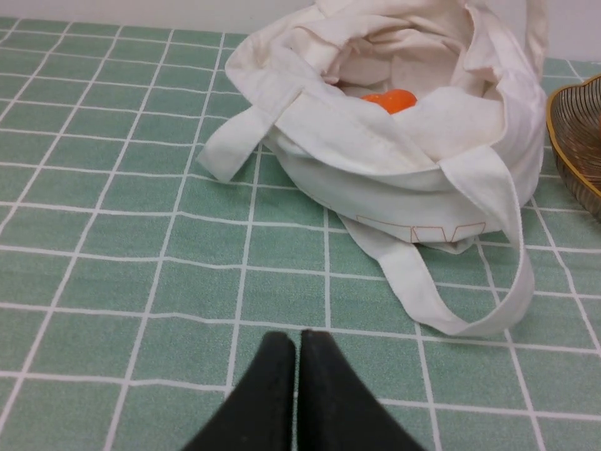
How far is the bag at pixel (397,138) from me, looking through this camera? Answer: about 27.5 centimetres
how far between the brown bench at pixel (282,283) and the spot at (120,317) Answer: no brown bench in view
